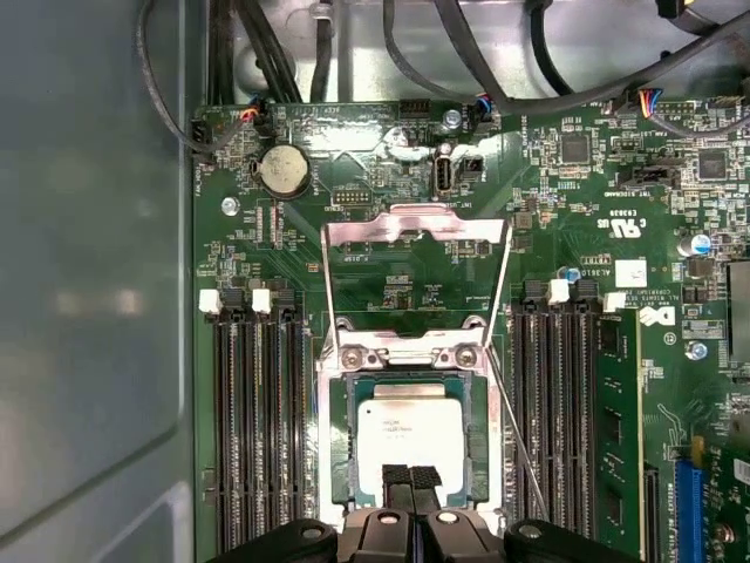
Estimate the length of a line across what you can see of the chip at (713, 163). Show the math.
Actual size ≈ 1.2 cm
Edges: (713, 150), (713, 180)
Size in the image = 180 − 150 = 30 px
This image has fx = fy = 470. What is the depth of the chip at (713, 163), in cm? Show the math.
Depth = focal length × actual size / size in the image = 470 × 1.2 / 30 = 18.8 cm
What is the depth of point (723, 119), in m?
0.195
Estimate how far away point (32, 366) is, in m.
0.108
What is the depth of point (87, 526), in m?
0.127
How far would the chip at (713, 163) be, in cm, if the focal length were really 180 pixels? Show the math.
Depth = focal length × actual size / size in the image = 180 × 1.2 / 30 = 7.2 cm
